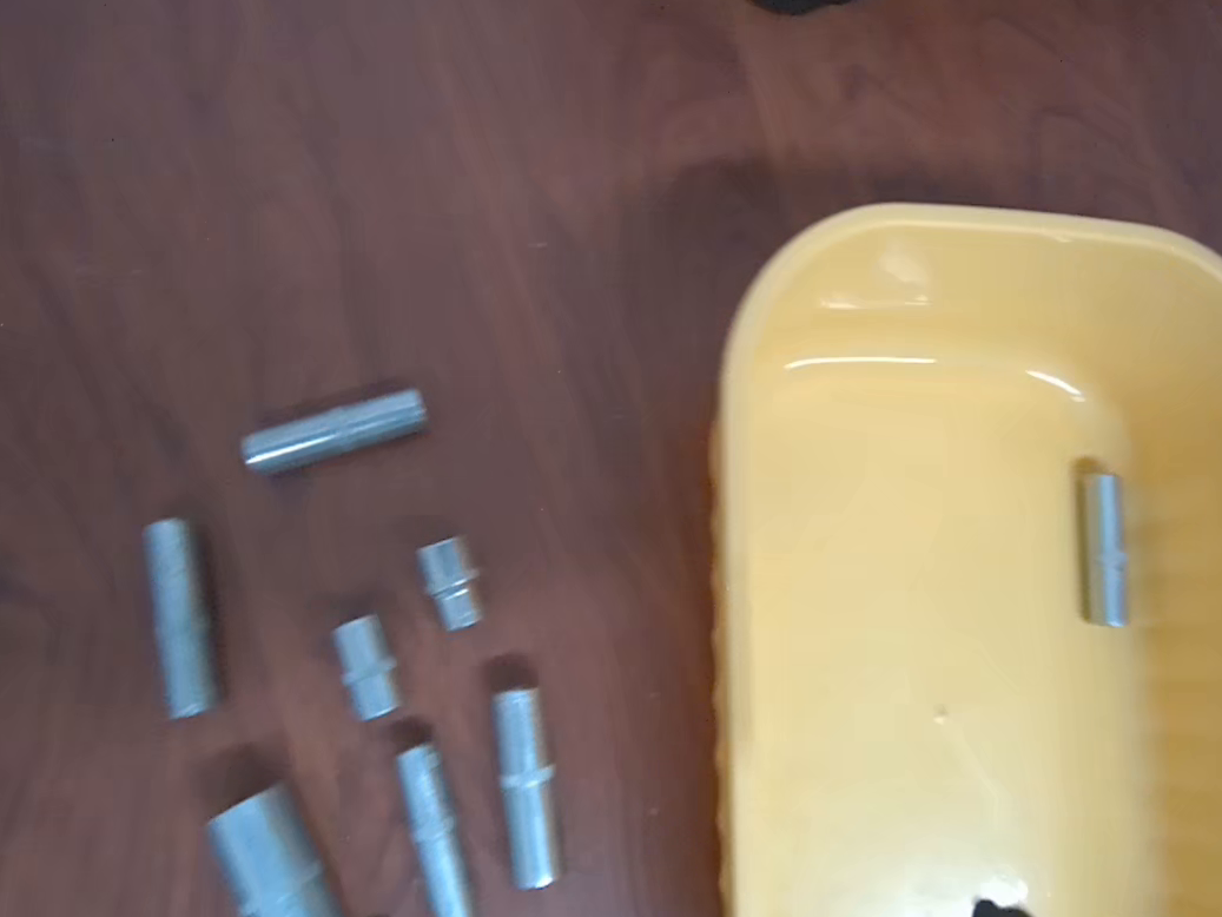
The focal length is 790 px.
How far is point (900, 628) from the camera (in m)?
0.245
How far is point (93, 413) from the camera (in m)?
0.213
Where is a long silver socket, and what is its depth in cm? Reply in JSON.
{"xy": [390, 416], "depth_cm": 21.9}
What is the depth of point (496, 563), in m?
0.227
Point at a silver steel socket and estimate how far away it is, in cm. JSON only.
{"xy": [170, 543], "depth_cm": 20.3}
